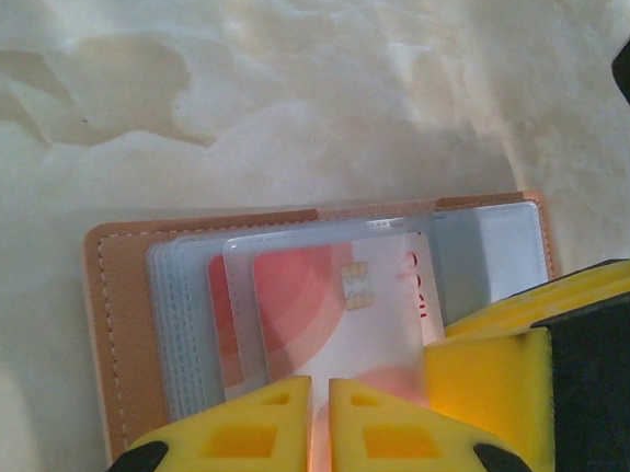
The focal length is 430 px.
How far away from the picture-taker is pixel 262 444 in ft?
0.23

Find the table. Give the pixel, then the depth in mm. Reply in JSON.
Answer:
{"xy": [304, 85], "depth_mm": 125}

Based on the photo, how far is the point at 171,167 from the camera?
102 millimetres

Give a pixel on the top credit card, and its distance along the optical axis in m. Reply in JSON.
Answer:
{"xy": [335, 306], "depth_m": 0.103}

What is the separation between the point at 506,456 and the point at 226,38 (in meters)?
0.11

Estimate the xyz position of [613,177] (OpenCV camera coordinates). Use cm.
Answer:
(14.9, -2.9, 21.3)

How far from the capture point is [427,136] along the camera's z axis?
0.487ft

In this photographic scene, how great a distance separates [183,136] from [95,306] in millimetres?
44

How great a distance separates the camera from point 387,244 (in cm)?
11.5

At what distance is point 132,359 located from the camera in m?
0.09

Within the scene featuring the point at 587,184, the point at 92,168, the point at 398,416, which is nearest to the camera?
the point at 398,416

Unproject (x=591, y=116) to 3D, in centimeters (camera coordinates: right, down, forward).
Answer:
(13.6, -5.9, 21.1)

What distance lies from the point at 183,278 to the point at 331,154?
5.9 centimetres

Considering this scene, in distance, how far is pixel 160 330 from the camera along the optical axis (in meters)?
0.09

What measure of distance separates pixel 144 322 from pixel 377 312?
0.06m

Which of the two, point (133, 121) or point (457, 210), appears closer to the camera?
point (133, 121)

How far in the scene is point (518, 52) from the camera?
18.6cm

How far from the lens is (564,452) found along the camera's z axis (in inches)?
3.16

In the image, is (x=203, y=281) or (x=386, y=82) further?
(x=386, y=82)
